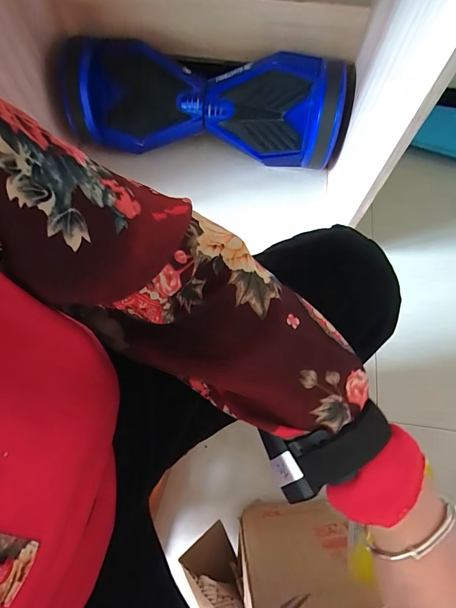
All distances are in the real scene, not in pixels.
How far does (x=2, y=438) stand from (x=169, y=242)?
0.455 feet

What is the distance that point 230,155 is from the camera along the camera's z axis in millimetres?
823

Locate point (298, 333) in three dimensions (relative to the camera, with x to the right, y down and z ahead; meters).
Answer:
(0.047, 0.019, 0.227)

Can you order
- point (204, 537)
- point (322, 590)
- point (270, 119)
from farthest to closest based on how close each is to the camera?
1. point (270, 119)
2. point (204, 537)
3. point (322, 590)

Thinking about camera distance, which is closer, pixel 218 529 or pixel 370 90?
pixel 218 529

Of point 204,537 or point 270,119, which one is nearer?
point 204,537

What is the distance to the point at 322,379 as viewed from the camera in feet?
0.73

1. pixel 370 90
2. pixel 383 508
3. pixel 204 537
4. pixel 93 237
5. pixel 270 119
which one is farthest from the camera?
pixel 270 119

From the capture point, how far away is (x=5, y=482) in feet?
0.61

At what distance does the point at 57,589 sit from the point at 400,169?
823 millimetres

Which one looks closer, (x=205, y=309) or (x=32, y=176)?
(x=32, y=176)

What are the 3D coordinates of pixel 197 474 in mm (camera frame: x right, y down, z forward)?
(-55, 305, 608)

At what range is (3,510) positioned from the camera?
0.612 feet

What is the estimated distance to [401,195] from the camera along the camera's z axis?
72.6cm

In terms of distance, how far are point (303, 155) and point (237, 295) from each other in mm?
699

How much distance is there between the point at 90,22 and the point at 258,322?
842 millimetres

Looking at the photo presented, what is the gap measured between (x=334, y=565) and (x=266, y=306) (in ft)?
1.15

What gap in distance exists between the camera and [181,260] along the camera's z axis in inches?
8.42

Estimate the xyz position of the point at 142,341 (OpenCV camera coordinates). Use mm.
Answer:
(-62, 27, 243)

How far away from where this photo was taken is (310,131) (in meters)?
0.77

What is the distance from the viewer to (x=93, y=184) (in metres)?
0.18

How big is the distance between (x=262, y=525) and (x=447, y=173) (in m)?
0.84

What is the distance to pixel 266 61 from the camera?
0.69 metres
